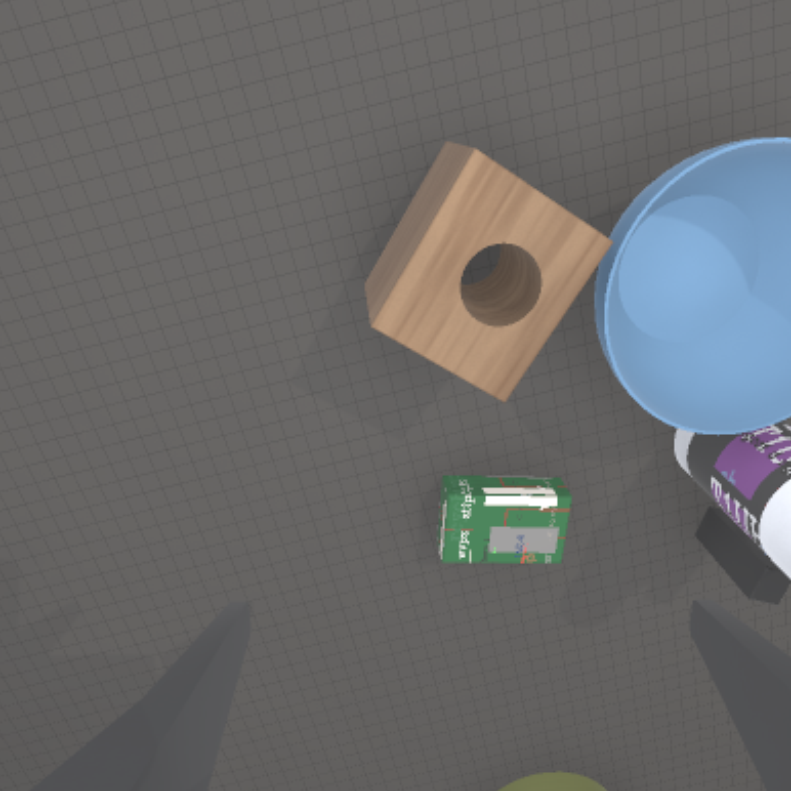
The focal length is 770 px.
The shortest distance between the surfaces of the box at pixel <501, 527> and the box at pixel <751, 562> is 7 cm.
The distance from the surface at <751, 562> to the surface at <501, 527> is 11 cm.
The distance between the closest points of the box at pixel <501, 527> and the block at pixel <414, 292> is 6 cm.
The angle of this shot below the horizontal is 70°.
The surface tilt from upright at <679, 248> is 90°.
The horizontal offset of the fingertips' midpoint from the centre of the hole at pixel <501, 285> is 4 cm.
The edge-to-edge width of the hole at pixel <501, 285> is 3 cm.
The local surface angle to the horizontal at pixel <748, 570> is 90°.
